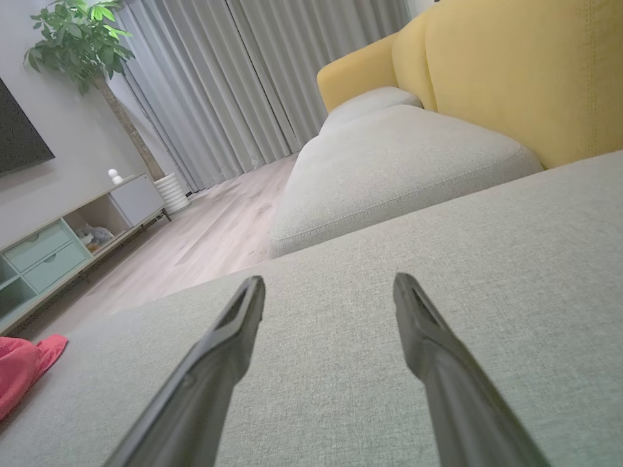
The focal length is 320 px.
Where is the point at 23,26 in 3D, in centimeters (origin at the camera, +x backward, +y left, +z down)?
(-266.7, 233.8, -167.8)

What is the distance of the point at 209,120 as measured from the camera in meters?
3.755

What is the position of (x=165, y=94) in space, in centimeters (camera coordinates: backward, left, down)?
(-368.7, 160.3, -152.9)

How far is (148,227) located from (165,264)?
1535 millimetres

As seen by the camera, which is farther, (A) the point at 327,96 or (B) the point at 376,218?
(A) the point at 327,96

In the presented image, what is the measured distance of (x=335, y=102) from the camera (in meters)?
2.791

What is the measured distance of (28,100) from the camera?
2.522m

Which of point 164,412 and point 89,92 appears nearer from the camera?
point 164,412

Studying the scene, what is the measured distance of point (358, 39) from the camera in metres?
3.246

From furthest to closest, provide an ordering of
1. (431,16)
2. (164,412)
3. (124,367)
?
1. (431,16)
2. (124,367)
3. (164,412)

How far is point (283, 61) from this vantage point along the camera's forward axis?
3.406 m

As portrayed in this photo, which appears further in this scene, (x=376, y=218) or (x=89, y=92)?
(x=89, y=92)

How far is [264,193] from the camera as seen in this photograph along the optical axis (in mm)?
2590

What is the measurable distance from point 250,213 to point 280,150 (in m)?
1.770

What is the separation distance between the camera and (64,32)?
2625 mm

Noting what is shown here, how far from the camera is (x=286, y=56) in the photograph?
3389mm

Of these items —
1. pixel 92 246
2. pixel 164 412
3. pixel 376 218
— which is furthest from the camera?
pixel 92 246

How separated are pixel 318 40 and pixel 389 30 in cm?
69.2

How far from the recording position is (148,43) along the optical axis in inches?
137.90

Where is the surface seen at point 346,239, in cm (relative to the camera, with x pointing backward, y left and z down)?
(-43.3, -4.7, 0.9)

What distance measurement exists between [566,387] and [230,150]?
3.998 m

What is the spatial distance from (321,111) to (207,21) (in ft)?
4.604

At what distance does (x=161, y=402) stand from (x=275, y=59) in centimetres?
382.2
